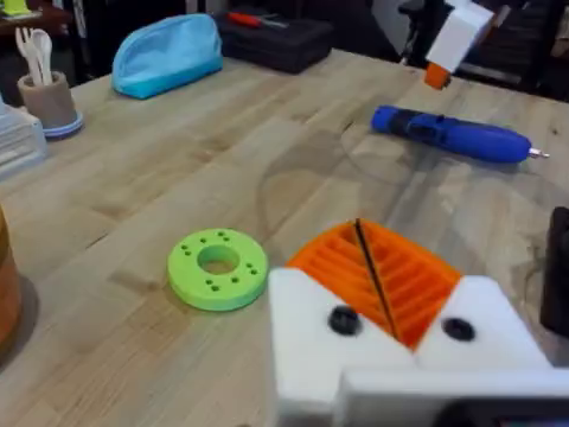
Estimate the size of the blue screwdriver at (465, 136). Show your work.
True span ≈ 24.4 cm
Edges: (374, 114), (546, 157)
Apparent span = sqrt((546 - 374)^2 + (157 - 114)^2) = 177 px
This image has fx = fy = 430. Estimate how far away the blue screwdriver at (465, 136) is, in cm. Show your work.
Distance from the camera = focal length * true span / apparent span = 430 * 24.4 / 177 = 59.3 cm
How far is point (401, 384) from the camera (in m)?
0.09
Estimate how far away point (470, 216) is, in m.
0.49
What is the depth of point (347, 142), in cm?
60.6
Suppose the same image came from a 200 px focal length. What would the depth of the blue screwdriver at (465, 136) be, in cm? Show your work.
Distance from the camera = focal length * true span / apparent span = 200 * 24.4 / 177 = 27.6 cm
